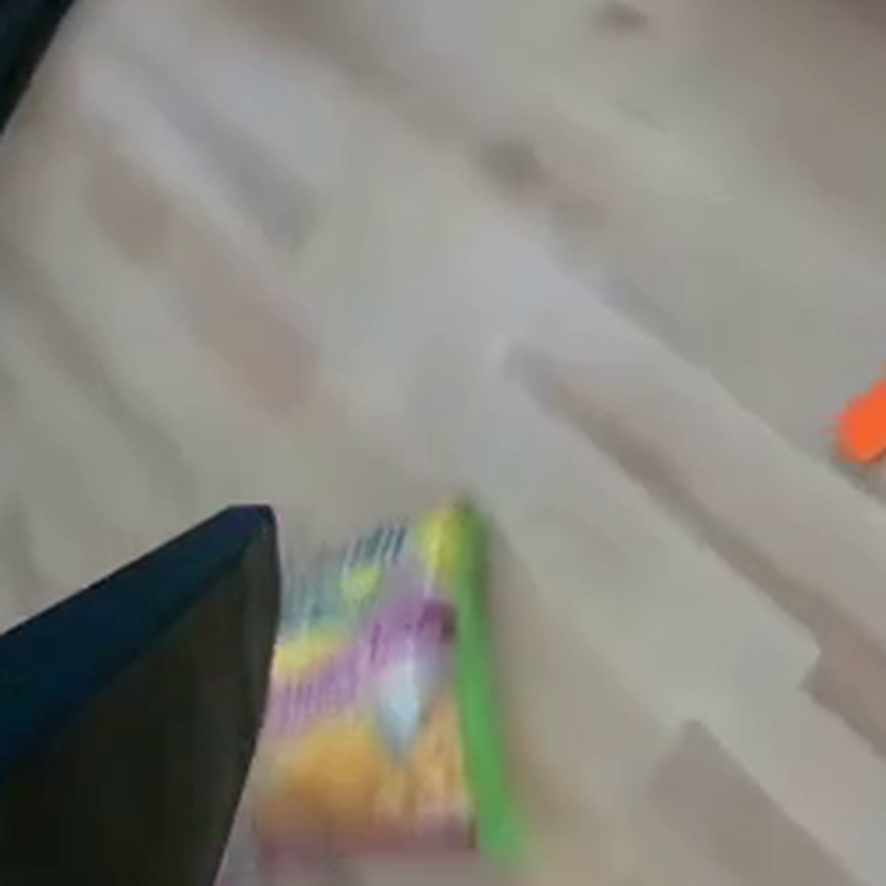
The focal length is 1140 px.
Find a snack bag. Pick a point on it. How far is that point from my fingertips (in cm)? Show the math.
Where the fingertips would meet: at (642, 566), depth ≈ 10.9 cm
Snack bag: at (376, 779), depth ≈ 34.7 cm
Forward = object depth − fingertip depth = 34.7 − 10.9 = 23.8 cm
Right of the fingertips ≈ -5.8 cm
Down from the fingertips ≈ 10.5 cm
Distance = √(forward² + right² + down²) = √(23.8² + (-5.8)² + 10.5²) = 26.7 cm
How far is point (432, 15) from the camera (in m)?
0.48
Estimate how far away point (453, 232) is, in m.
0.45
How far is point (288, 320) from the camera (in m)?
0.49
